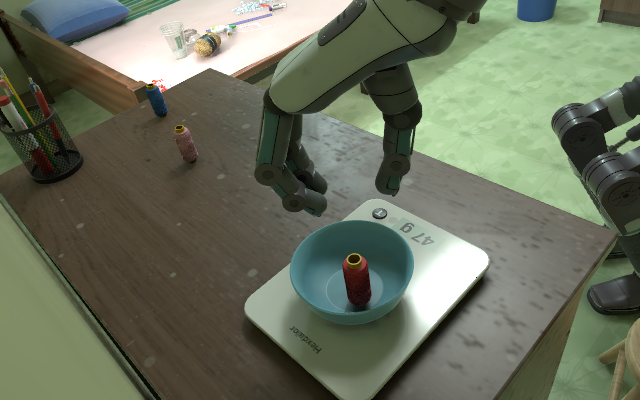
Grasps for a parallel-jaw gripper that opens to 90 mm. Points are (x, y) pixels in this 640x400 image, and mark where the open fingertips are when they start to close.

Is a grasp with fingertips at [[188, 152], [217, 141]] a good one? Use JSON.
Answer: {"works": false, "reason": "slips"}

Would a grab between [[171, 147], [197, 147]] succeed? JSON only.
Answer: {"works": true}

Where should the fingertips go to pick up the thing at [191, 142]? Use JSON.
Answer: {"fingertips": [[171, 150], [200, 140]]}

